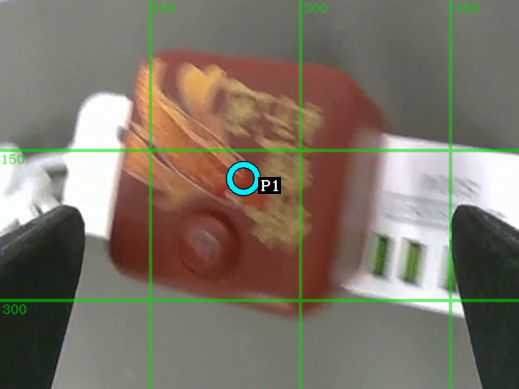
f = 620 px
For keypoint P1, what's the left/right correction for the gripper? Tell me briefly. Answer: About 0.005 m to the left, I think.
